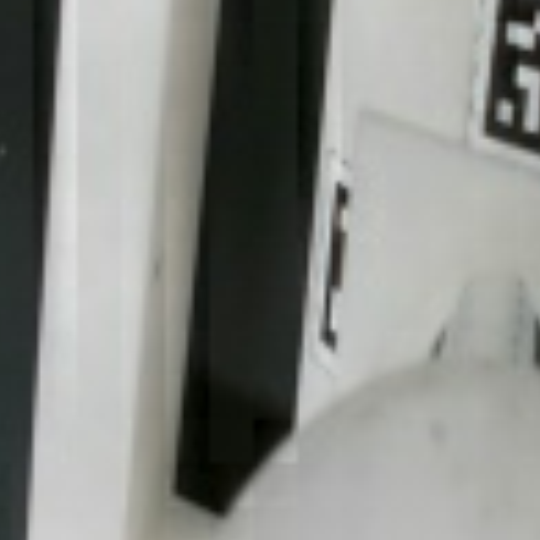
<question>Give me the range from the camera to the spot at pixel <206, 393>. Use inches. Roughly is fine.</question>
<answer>8 inches</answer>
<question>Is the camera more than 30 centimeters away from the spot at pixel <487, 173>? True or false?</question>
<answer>false</answer>
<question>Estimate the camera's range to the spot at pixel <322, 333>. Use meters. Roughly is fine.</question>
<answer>0.19 meters</answer>
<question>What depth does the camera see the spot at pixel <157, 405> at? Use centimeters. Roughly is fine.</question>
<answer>19 centimeters</answer>
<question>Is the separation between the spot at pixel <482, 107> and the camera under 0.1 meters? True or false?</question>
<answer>false</answer>
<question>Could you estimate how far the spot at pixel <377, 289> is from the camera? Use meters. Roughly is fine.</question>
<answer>0.13 meters</answer>
